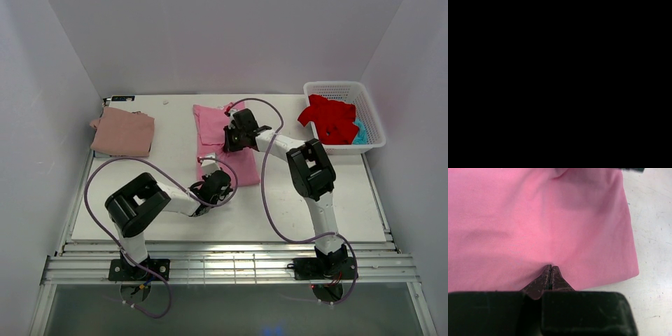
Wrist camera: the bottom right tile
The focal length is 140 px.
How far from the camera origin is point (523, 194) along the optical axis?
14.4cm

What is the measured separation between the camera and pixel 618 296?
34 millimetres

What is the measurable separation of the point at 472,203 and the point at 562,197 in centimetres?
9.5

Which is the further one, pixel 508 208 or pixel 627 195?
pixel 627 195

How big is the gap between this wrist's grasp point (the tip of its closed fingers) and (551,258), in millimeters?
12

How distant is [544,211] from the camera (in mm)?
153

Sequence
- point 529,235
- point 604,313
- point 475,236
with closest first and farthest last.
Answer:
point 604,313, point 475,236, point 529,235

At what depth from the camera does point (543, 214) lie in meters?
0.153

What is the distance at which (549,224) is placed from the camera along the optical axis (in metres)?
0.155

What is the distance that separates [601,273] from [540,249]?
0.087 metres

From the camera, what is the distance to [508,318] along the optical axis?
0.032m

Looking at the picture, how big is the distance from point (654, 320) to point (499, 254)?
0.268 meters

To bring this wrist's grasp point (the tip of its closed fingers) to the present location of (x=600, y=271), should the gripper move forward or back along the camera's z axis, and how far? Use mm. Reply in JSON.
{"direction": "forward", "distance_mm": 29}

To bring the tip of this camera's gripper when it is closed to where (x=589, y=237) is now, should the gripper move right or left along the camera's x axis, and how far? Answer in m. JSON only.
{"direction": "right", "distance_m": 0.046}

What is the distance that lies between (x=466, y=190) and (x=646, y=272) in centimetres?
27.2

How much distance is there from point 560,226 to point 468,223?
91 mm

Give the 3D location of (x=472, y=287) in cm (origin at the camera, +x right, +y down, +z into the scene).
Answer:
(-7.5, 3.1, 12.0)

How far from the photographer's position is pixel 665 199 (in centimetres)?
26.8

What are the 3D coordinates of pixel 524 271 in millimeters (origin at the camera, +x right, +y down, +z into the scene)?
(-33, 18, 139)

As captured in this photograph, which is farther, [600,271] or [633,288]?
[633,288]

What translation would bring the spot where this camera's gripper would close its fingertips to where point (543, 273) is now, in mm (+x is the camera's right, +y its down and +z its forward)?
(-7, 0, -31)

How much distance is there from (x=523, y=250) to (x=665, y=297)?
0.271 meters

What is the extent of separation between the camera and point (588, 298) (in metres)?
0.033

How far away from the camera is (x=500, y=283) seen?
0.427 feet

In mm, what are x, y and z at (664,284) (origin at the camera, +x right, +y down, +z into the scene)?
(197, 57, 251)

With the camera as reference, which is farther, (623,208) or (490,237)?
(623,208)

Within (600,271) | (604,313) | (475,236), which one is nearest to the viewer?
(604,313)
